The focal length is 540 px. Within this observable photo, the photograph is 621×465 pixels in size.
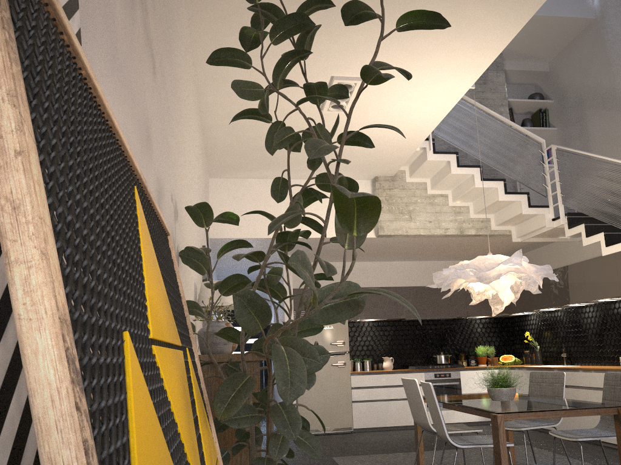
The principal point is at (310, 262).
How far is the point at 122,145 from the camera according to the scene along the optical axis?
42.5 inches

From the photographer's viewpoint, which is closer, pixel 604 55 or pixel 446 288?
pixel 446 288

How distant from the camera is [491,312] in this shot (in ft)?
29.6

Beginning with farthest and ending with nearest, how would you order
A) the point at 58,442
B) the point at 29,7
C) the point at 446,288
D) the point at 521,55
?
the point at 521,55 > the point at 446,288 > the point at 29,7 > the point at 58,442

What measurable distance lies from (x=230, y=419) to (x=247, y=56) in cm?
139

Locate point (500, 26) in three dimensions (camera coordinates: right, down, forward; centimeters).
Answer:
(143, -178, 406)

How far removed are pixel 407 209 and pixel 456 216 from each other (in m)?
0.70

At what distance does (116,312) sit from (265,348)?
1078 millimetres

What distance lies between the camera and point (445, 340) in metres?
9.17

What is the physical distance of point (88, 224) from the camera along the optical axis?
1.95 ft

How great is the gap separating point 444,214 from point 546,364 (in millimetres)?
3074

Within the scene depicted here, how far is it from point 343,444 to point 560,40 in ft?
21.1

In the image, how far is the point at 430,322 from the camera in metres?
9.20

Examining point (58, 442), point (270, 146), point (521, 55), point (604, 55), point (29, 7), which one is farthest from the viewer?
point (521, 55)

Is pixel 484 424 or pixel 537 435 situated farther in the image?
pixel 484 424

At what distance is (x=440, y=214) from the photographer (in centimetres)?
736

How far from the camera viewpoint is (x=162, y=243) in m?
1.58

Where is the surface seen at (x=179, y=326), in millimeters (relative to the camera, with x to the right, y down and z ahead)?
(-363, 179, 1486)

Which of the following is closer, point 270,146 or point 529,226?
point 270,146

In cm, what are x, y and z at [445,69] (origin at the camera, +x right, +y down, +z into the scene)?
(116, -167, 464)

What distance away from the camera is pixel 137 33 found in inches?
67.1

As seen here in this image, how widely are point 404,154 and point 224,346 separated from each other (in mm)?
3960

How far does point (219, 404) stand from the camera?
5.39 feet
